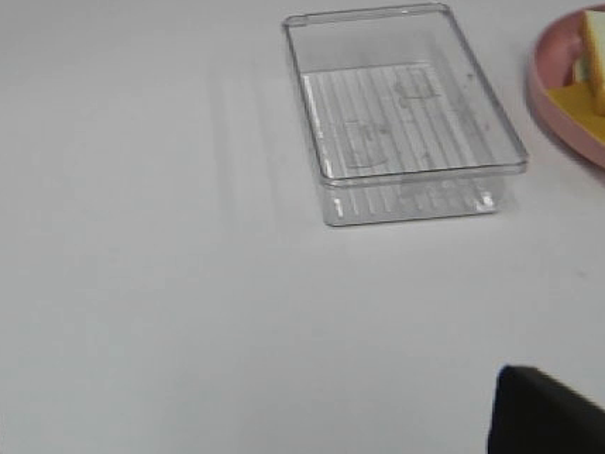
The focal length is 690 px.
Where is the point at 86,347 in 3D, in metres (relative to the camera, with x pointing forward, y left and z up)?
(0.405, 0.128, -0.072)

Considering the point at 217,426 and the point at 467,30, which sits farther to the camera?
the point at 467,30

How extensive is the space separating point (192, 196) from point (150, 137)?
0.241ft

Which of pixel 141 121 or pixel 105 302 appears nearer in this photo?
pixel 105 302

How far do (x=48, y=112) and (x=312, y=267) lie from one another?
258 millimetres

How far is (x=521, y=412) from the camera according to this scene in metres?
0.112

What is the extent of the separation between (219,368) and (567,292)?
22.0 centimetres

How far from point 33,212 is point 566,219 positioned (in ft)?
1.199

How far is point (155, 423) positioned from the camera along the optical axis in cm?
37.6

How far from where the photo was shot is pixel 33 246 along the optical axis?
0.454m

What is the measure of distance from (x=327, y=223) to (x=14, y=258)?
21.0 centimetres

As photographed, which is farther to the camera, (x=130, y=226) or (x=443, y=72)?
(x=443, y=72)

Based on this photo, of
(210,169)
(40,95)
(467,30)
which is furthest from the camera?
(467,30)

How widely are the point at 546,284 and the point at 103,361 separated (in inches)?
10.88

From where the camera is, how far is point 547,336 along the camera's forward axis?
426mm

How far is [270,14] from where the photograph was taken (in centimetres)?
64.6

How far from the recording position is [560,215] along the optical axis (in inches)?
19.38

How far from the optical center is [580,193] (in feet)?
1.661

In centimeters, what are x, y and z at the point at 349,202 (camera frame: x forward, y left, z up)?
(45.8, -3.0, 1.6)

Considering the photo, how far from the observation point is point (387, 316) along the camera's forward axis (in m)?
0.430

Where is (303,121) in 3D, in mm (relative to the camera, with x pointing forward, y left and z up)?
(548, -1, 82)

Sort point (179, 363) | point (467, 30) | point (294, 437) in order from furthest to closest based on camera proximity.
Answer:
point (467, 30) > point (179, 363) > point (294, 437)

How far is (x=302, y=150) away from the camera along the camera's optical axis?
527 mm
